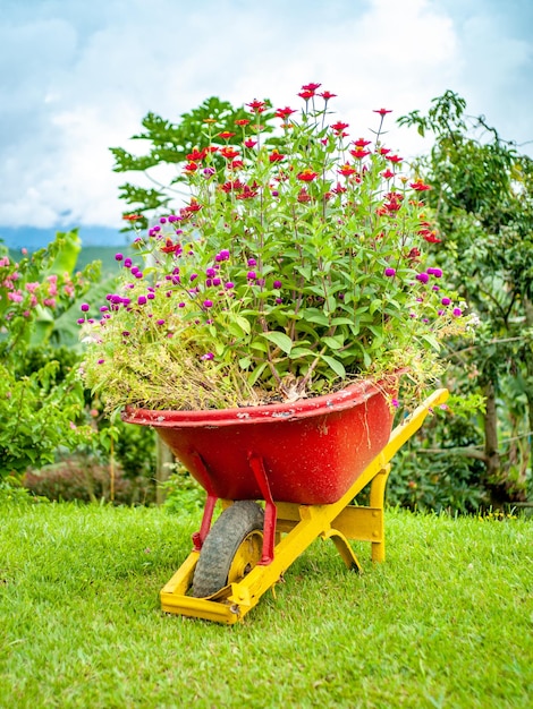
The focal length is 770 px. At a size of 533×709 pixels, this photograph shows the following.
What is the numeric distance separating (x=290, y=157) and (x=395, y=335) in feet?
2.31

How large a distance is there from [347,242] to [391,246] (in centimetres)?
16

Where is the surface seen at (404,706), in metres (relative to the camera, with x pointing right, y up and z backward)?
(0.34, -0.87, -1.91)

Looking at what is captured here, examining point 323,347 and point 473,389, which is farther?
point 473,389

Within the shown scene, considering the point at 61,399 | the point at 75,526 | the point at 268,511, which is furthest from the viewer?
the point at 61,399

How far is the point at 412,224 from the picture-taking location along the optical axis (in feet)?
8.38

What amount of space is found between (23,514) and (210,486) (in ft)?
5.90

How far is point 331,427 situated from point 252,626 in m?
0.67

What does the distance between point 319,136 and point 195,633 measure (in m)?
1.65

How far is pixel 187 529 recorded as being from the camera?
11.9 ft

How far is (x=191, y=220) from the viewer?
2.67 metres

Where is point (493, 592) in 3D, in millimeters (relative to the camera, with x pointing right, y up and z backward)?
(772, -811, -2629)

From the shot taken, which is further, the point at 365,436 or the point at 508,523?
the point at 508,523

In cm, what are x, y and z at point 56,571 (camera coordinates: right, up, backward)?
(-79, -81, -289)

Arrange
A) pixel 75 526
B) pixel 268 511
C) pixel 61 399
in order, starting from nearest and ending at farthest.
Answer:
pixel 268 511, pixel 75 526, pixel 61 399

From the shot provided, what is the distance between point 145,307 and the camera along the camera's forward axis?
2.68 m

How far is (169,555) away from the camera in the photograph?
10.5 feet

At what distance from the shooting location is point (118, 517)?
395cm

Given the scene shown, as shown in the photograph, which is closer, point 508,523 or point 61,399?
point 508,523

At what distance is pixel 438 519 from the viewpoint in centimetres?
386

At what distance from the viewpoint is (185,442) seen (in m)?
2.44

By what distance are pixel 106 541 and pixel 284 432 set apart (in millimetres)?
1398

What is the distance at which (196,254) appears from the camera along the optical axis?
2535 mm
